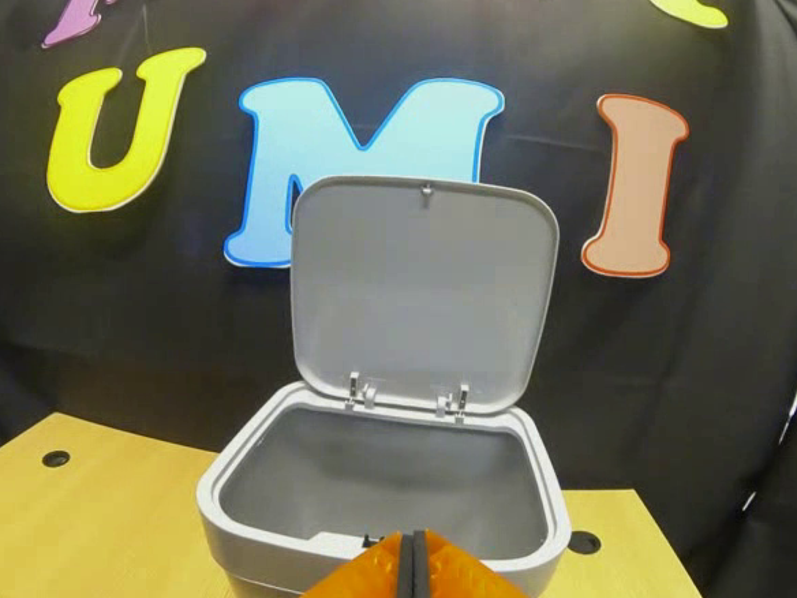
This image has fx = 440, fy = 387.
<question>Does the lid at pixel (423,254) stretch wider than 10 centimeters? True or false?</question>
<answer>True</answer>
